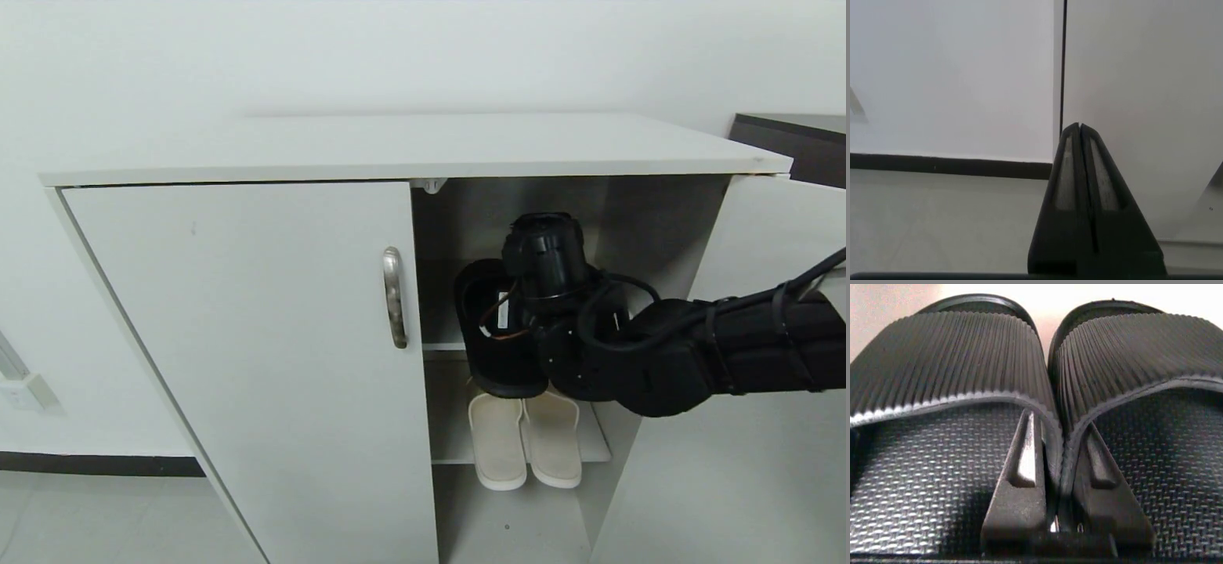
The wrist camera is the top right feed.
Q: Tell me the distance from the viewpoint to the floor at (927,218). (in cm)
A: 65.8cm.
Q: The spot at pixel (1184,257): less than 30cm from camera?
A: No.
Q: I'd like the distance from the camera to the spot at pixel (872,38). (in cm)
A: 53.1cm.
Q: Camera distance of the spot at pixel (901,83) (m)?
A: 0.586m.
